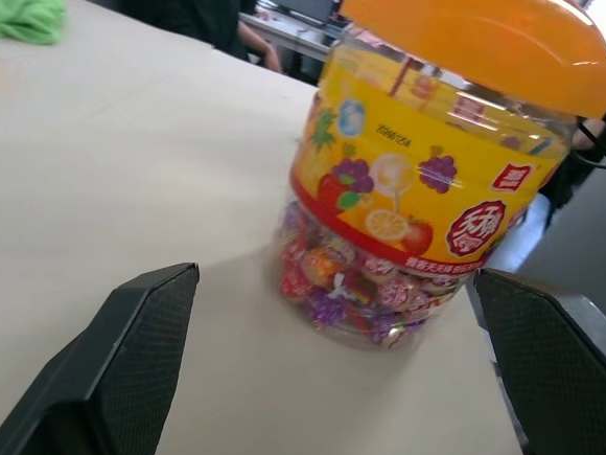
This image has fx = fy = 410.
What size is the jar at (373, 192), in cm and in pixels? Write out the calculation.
Real size ≈ 12.4 cm
Edges: (294, 159), (498, 244)
Apparent size = √((498 - 294)² + (244 - 159)²) = 221 px
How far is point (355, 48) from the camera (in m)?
0.196
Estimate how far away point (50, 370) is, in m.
0.060
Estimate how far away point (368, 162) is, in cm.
19.9
